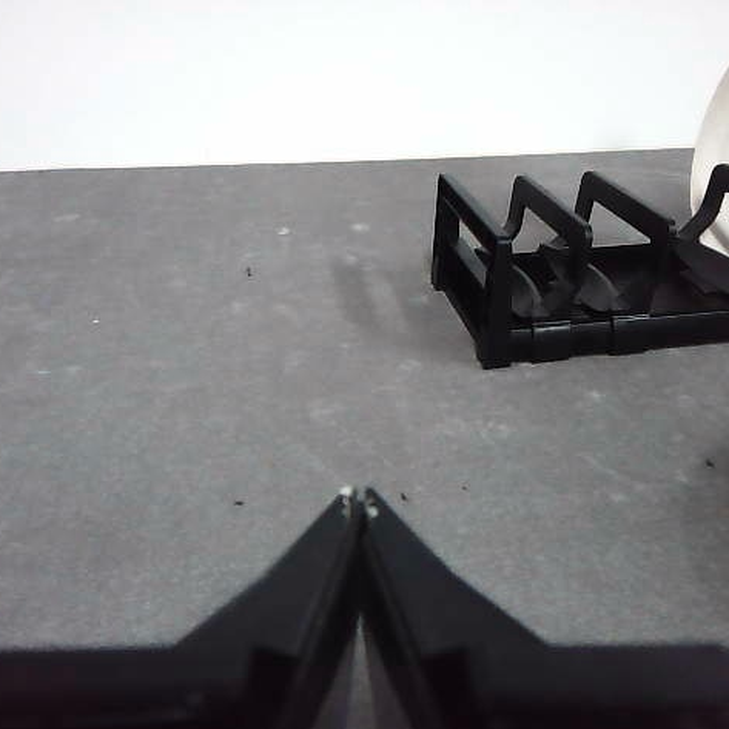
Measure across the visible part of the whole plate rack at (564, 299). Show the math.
Actual size: about 9.4 cm
Edge pixels: (632, 195), (638, 352)
Apparent size = sqrt((638 - 632)^2 + (352 - 195)^2) = 157 px
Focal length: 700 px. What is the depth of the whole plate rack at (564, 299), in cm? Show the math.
Depth = focal length * actual size / apparent size = 700 * 9.4 / 157 = 41.9 cm
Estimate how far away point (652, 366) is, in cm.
40.6
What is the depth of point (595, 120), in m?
0.780
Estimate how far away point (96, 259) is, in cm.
53.2
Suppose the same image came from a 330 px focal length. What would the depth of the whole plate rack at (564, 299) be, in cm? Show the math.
Depth = focal length * actual size / apparent size = 330 * 9.4 / 157 = 19.8 cm
